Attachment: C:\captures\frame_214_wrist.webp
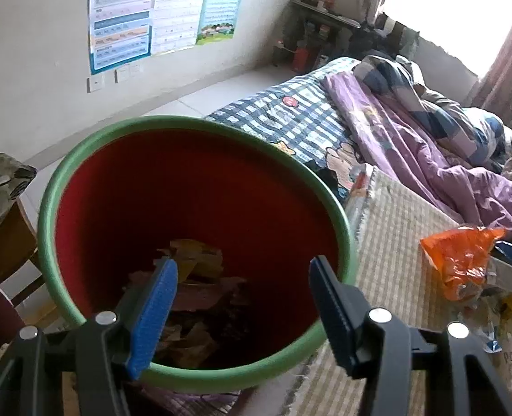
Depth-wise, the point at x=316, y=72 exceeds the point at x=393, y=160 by 18.0 inches.
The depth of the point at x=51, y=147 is 46.3 inches.
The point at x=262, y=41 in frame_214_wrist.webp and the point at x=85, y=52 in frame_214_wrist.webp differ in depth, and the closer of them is the point at x=85, y=52 in frame_214_wrist.webp.
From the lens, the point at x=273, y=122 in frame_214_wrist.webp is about 39.3 inches away.
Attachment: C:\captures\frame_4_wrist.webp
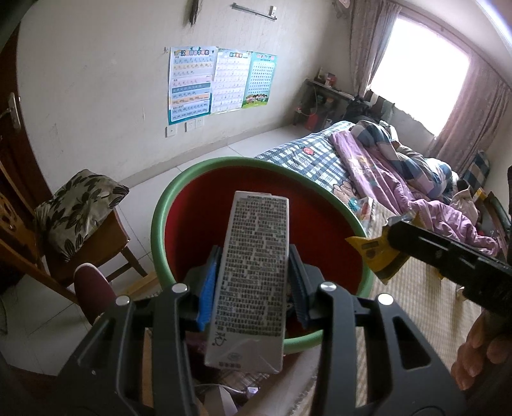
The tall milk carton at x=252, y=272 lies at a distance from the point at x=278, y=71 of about 87.4 inches.
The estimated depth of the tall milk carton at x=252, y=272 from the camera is 3.8 inches.
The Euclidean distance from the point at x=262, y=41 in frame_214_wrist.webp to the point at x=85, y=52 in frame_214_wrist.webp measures 66.5 inches.
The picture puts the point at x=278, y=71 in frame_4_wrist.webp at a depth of 69.9 inches.
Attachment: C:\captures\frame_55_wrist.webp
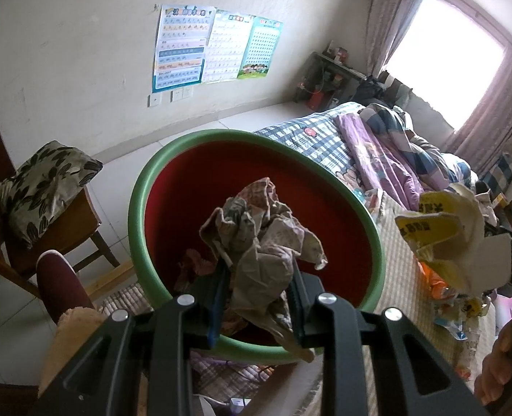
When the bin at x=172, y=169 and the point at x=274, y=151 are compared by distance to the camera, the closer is the bin at x=172, y=169.
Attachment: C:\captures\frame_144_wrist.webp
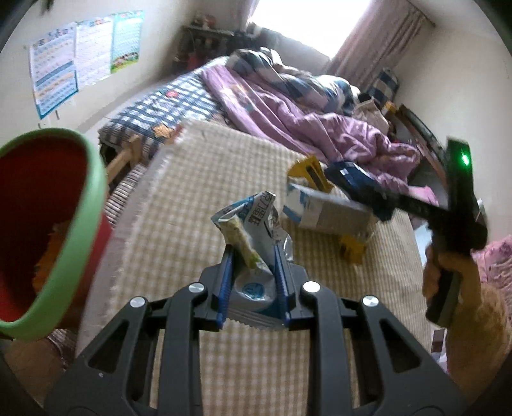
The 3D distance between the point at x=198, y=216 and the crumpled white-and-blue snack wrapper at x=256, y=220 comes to 4.0 inches.
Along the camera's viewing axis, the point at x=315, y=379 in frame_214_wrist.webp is 7.7 inches out.
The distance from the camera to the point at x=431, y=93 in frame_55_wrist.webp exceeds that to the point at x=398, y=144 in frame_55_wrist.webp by 19.4 inches.
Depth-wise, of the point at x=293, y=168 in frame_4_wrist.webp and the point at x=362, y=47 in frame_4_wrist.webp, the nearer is the point at x=293, y=168 in frame_4_wrist.webp.
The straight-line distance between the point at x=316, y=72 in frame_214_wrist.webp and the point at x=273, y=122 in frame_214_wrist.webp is 29.1 inches.
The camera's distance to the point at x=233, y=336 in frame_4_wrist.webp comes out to 3.0 inches.
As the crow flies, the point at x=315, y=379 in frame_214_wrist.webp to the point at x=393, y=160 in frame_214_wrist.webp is 40.4 inches.
